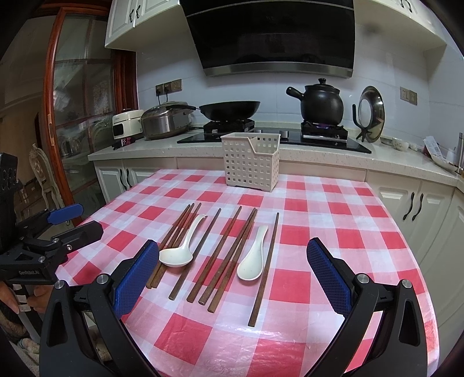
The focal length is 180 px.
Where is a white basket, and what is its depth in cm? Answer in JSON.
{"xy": [250, 155], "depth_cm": 45.8}
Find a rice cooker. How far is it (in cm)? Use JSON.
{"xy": [126, 123], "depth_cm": 101.9}
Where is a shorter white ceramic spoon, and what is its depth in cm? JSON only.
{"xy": [250, 267], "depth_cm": 24.8}
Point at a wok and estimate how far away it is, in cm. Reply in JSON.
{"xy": [234, 110], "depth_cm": 73.8}
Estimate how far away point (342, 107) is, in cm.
61.5
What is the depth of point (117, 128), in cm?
101.4
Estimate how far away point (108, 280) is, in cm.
6.2
